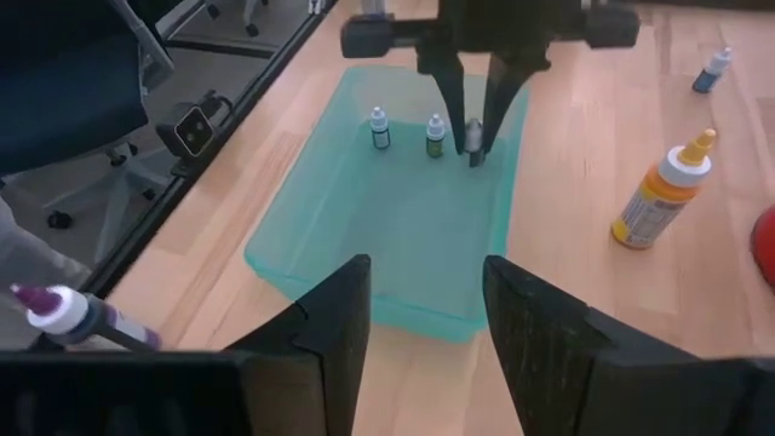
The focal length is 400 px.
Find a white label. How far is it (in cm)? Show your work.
Position in the image: (649, 213)
Edge pixels: (631, 201), (663, 228)
Span in the image = sqrt((663 - 631)^2 + (228 - 201)^2) = 42 px
Actual span ≈ 3.2 cm
Distance from the camera = focal length * actual span / span in the image = 400 * 3.2 / 42 = 30.5 cm
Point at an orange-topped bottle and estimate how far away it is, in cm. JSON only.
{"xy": [673, 177], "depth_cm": 27.3}
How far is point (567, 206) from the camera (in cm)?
37.1
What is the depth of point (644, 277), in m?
0.32
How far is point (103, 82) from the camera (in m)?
1.12
